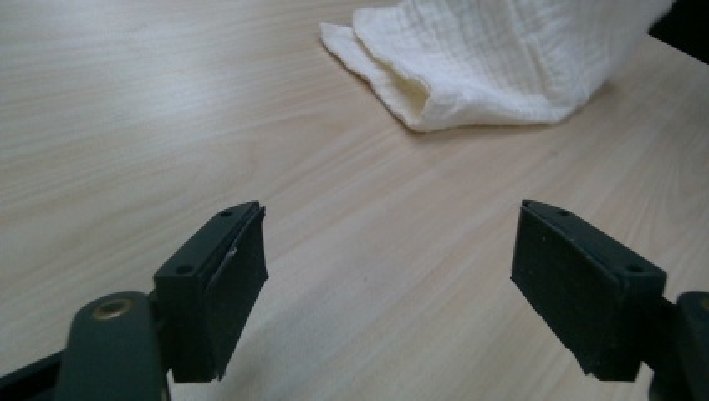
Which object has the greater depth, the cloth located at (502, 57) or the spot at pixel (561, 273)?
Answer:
The cloth located at (502, 57).
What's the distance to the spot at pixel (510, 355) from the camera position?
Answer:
5.9 inches.
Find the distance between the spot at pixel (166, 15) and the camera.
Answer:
9.9 inches.
